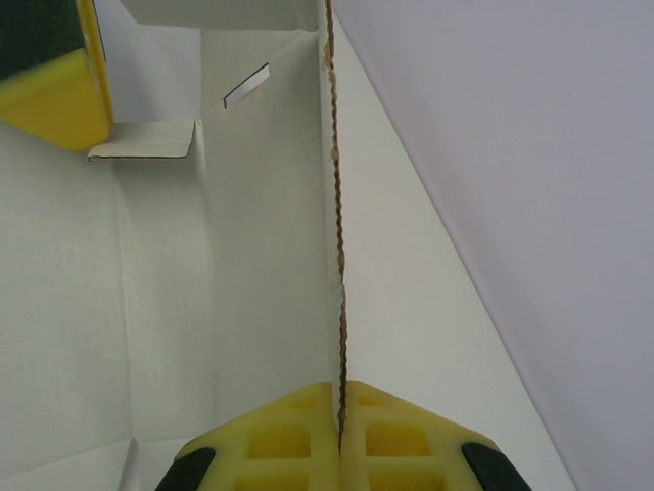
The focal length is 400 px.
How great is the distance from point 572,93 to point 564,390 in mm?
332

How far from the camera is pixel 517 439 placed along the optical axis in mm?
420

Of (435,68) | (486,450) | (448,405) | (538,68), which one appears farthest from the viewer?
(435,68)

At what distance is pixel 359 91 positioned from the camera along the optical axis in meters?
0.504

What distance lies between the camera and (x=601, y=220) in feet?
1.355

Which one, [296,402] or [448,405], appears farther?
[448,405]

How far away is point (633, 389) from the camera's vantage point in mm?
417

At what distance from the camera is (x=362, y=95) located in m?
0.507

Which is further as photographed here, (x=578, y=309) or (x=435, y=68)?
(x=435, y=68)

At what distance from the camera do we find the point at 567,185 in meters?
0.429

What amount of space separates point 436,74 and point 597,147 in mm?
207

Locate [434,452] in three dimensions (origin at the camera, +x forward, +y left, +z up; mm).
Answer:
(62, -17, -33)

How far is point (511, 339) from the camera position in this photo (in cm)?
49.6

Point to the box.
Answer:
(204, 286)

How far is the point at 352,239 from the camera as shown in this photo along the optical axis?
0.372m

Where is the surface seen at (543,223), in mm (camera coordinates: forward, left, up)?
(452, -244, 25)

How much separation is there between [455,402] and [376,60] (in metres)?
0.447

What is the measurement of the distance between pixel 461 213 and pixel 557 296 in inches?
5.83
